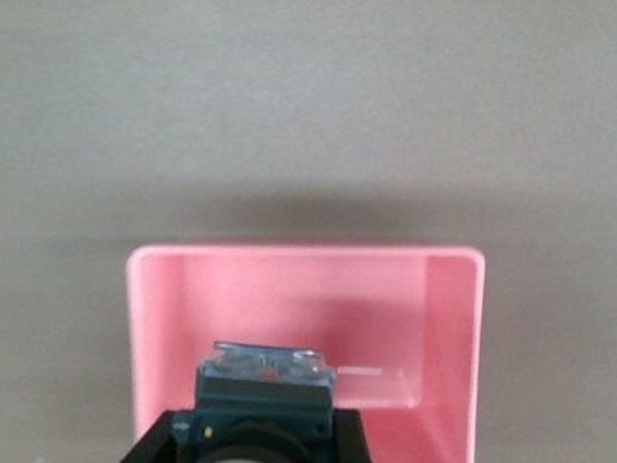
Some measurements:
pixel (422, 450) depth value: 285 mm
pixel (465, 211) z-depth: 309 mm
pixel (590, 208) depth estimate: 310 mm
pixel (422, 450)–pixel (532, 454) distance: 84 mm
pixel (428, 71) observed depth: 299 mm
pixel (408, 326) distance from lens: 316 mm
